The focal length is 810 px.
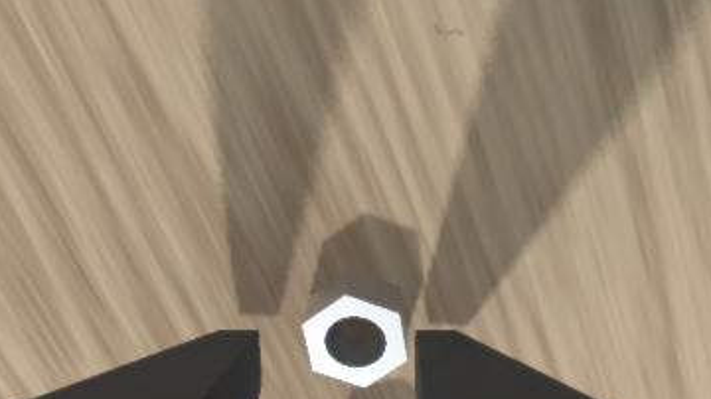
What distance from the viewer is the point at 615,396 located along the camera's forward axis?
5.79 inches

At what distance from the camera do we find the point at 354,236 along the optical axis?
13.7cm

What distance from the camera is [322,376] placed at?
15.0 cm

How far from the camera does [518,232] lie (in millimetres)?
134

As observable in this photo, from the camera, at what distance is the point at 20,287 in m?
0.15
